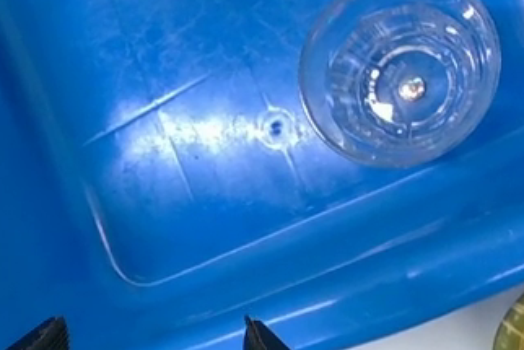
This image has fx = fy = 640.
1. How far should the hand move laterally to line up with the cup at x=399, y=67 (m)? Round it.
0.13 right
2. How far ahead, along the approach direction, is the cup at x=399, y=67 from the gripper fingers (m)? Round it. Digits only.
0.22
